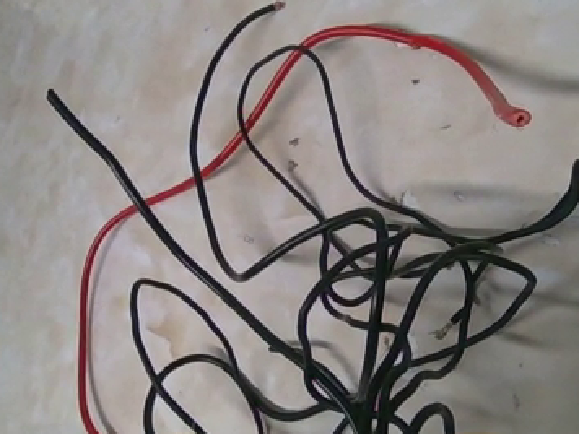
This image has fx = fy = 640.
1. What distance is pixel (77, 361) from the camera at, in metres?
0.29 metres
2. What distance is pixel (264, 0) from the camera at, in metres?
0.26 metres
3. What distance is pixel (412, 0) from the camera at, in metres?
0.20 metres
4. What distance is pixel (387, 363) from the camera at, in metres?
0.15 metres
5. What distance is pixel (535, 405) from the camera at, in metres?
0.14 metres
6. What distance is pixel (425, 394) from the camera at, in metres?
0.16 metres
